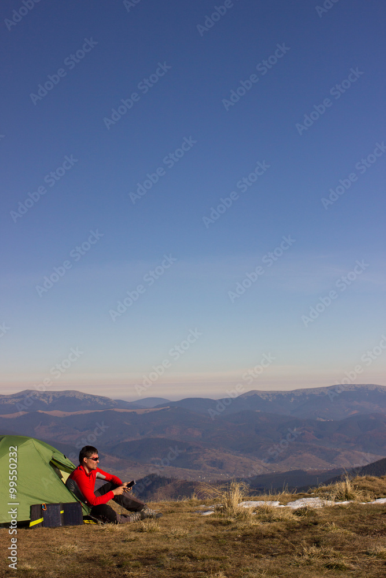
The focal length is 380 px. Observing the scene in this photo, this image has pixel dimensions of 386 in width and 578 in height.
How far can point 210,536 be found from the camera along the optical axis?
7.35m

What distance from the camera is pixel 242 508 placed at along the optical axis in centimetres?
924

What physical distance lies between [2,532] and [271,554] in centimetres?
569

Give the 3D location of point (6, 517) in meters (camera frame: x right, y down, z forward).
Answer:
(-4.32, 5.29, 8.77)

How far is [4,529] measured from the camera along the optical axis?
8.27m

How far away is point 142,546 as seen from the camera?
677cm

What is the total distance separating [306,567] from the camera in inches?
215

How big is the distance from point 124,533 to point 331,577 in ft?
15.0

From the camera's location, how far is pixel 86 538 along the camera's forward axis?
761 cm

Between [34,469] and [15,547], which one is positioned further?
[34,469]

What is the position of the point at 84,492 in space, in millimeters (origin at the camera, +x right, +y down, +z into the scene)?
(-2603, 4880, 9062)

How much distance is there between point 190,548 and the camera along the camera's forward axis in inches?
259

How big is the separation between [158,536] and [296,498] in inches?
235

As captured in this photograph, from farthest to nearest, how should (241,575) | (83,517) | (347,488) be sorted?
1. (347,488)
2. (83,517)
3. (241,575)

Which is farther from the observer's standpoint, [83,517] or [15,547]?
[83,517]

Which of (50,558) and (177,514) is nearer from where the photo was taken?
(50,558)

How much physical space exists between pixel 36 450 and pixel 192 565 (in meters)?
6.70

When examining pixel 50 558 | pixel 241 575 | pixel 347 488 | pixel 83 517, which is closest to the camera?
pixel 241 575

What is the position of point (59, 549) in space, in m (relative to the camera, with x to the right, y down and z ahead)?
(-2.34, 4.58, 6.64)

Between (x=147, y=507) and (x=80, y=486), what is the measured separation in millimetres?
1839

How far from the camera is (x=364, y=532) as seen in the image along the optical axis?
7.21m

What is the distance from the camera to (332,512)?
8.88 m

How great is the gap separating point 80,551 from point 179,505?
5.82 metres
